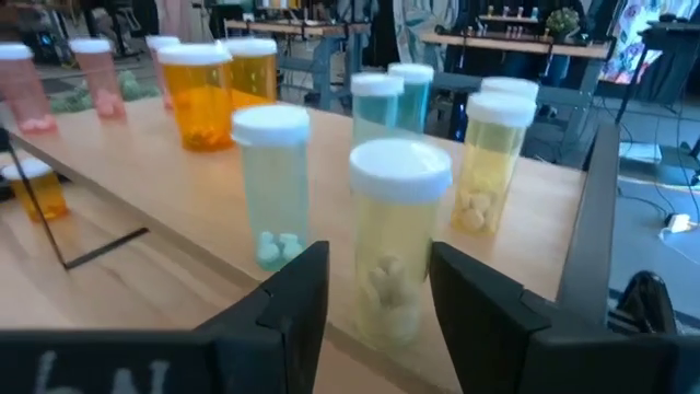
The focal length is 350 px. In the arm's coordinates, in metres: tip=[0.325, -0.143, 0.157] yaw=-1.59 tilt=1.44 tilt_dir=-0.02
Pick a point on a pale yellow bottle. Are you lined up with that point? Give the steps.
Pale yellow bottle: at (499, 111)
Going straight down, the gripper lands at: (384, 254)
Gap right in the image ≈ 0.052 m
Gap up in the image ≈ 0.055 m
Image right, in the arm's axes = (cos(yaw), sin(yaw)) = (cos(-1.59), sin(-1.59)) = (-0.019, -1.000)
Image up, in the arm's axes = (-sin(yaw), cos(yaw)) = (1.000, -0.019)
Move = gap right × image right + gap up × image up = 0.052 × (-0.019, -1.000) + 0.055 × (1.000, -0.019) = (0.054, -0.053) m
Target = tip + move = (0.325, -0.143) + (0.054, -0.053) = (0.379, -0.196) m
Distance to move = √(0.054² + (-0.053)²) = 0.076 m
Lined up (within 0.02 m)? 0.076 ≥ 0.02, so no
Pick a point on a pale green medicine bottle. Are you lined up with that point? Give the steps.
Pale green medicine bottle: at (270, 126)
Going straight down, the gripper lands at: (384, 254)
Gap right in the image ≈ -0.036 m
Gap up in the image ≈ 0.026 m
Image right, in the arm's axes = (cos(yaw), sin(yaw)) = (cos(-1.59), sin(-1.59)) = (-0.019, -1.000)
Image up, in the arm's axes = (-sin(yaw), cos(yaw)) = (1.000, -0.019)
Move = gap right × image right + gap up × image up = -0.036 × (-0.019, -1.000) + 0.026 × (1.000, -0.019) = (0.027, 0.036) m
Target = tip + move = (0.325, -0.143) + (0.027, 0.036) = (0.352, -0.107) m
Distance to move = √(0.027² + 0.036²) = 0.045 m
Lined up (within 0.02 m)? 0.045 ≥ 0.02, so no
